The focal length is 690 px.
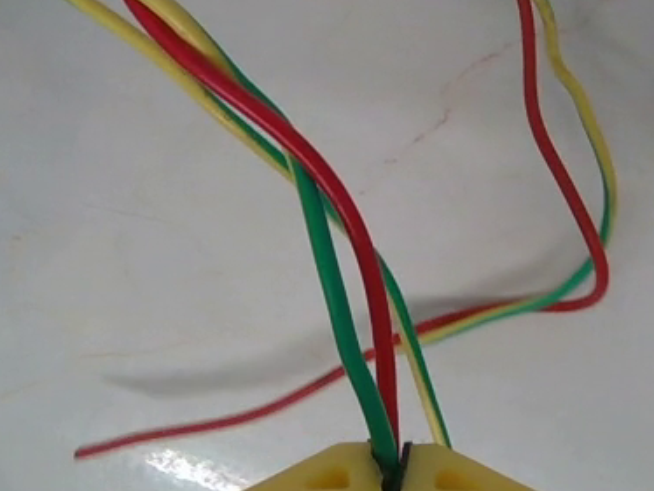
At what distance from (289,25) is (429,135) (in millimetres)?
52

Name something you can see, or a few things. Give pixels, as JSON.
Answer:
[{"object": "green cable", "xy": [305, 186]}]

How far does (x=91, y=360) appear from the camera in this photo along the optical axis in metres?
0.227

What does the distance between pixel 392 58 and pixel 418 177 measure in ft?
0.112

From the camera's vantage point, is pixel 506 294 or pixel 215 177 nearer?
pixel 506 294

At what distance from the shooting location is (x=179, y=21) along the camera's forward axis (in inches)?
3.37

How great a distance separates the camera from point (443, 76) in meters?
0.187

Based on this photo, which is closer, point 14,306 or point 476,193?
point 476,193

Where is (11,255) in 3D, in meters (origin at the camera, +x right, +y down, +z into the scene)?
(-0.102, 0.003, 0.232)

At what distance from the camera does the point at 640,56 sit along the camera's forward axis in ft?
0.563

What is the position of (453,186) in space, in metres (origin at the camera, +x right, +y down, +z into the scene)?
(0.035, -0.017, 0.189)

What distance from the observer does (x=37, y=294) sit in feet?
0.757

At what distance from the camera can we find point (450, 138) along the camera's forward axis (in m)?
0.188

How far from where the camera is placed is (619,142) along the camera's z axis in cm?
17.5

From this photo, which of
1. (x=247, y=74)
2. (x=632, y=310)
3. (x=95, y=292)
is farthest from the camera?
(x=95, y=292)

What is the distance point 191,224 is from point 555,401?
0.387 ft

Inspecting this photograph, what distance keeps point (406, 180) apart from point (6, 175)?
0.433 ft

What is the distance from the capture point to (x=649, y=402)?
178 millimetres
